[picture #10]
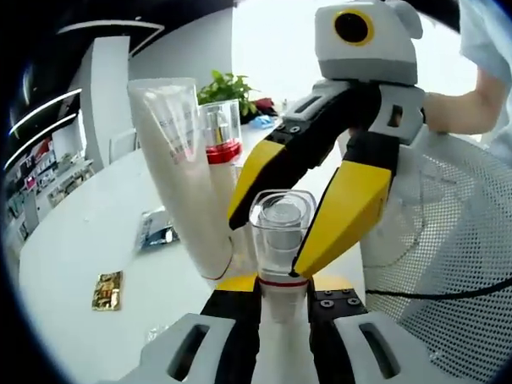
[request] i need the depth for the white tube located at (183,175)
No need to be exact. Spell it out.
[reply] ninety-nine millimetres
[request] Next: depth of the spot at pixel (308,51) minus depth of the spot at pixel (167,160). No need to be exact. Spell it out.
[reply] one thousand five hundred thirty-seven millimetres
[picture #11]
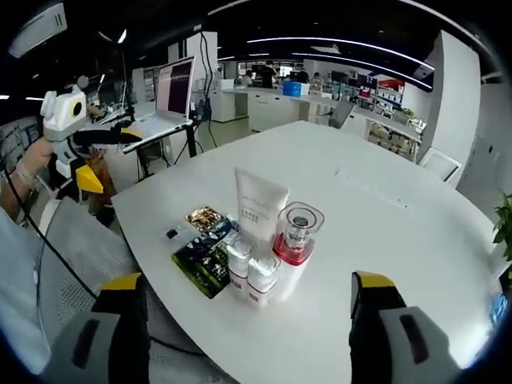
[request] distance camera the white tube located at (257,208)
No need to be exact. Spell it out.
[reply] one hundred seventy-seven millimetres
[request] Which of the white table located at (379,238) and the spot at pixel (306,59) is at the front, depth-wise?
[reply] the white table located at (379,238)
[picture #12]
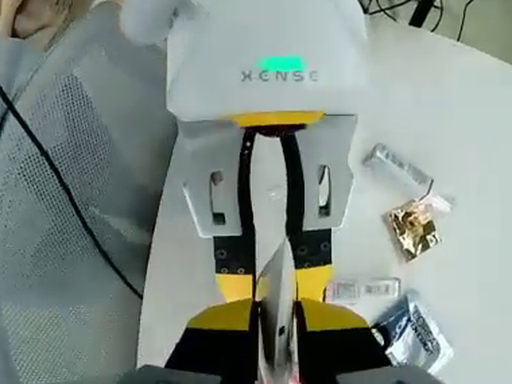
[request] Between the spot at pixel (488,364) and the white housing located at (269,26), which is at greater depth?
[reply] the spot at pixel (488,364)
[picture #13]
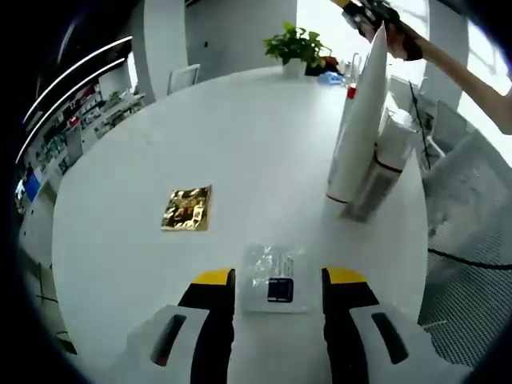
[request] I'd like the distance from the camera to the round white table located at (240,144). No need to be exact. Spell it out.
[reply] two hundred seventy-six millimetres
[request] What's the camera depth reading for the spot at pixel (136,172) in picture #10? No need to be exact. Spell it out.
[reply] five hundred forty millimetres
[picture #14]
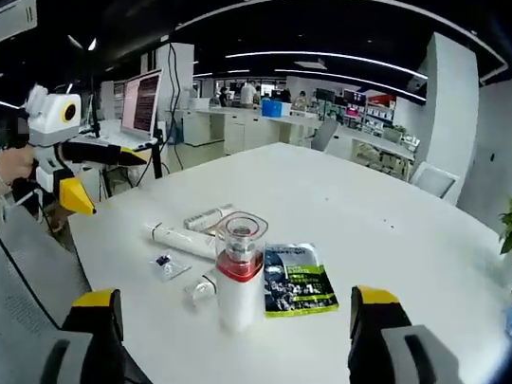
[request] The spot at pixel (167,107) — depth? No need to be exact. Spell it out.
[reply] three thousand six hundred forty-four millimetres
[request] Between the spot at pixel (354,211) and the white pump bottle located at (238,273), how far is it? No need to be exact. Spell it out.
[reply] four hundred sixty-nine millimetres
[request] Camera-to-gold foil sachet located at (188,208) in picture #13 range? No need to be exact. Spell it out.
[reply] one hundred eighty-seven millimetres
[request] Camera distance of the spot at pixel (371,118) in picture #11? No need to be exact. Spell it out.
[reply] one thousand seven hundred seventy-three millimetres
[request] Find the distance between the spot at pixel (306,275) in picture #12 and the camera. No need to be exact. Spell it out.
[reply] one hundred forty-eight millimetres
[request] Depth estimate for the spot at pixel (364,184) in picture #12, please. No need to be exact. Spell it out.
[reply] three hundred twelve millimetres
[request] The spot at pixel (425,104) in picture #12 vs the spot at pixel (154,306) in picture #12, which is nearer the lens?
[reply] the spot at pixel (154,306) in picture #12
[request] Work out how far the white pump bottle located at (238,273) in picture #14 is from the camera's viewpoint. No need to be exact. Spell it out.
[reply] one hundred sixty-two millimetres
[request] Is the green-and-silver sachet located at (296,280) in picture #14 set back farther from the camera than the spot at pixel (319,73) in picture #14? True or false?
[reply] false
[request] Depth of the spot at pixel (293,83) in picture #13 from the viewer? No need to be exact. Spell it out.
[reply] six hundred forty-four millimetres
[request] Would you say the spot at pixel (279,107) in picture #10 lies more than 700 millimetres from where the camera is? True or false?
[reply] true
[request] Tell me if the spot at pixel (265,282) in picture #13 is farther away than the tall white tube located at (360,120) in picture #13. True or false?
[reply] true
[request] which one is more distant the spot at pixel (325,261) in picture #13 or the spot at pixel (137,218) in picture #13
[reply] the spot at pixel (137,218) in picture #13
